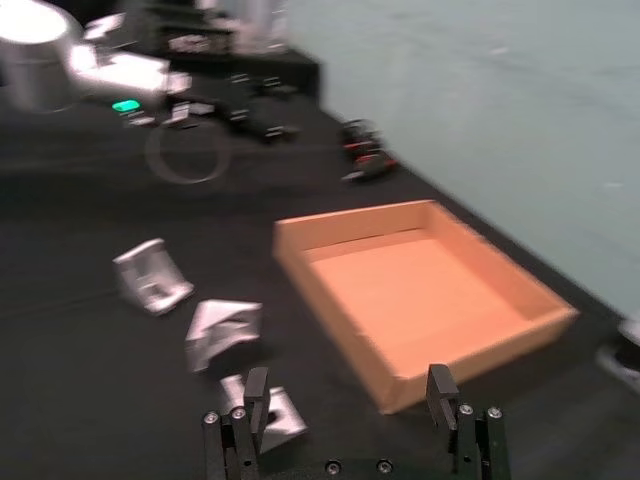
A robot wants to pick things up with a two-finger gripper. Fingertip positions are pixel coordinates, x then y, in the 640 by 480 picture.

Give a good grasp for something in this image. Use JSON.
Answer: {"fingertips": [[123, 310], [179, 264]]}

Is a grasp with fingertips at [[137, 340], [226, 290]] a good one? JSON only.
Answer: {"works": false, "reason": "misses"}

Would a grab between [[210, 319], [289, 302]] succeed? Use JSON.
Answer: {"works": false, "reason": "finger_hits_object"}

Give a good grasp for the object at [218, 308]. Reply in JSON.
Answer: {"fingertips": [[166, 373], [258, 316]]}

